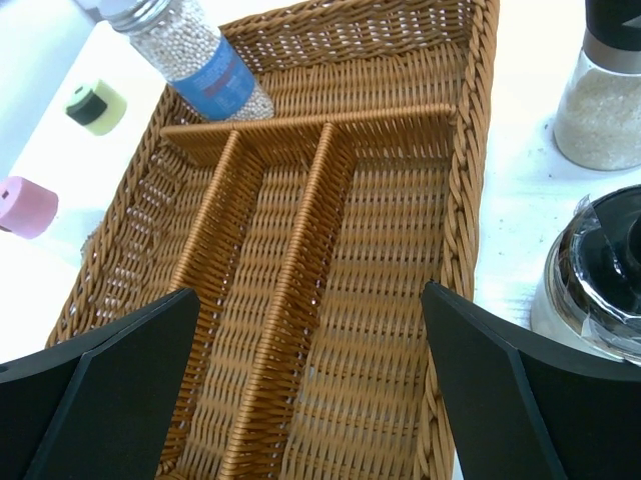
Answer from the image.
Sideways adjustment for the pink-capped jar, in cm? -> Left: 23.8 cm.
How far ahead along the tool axis is the pink-capped jar from the TCP, in cm? -> 15.0 cm.
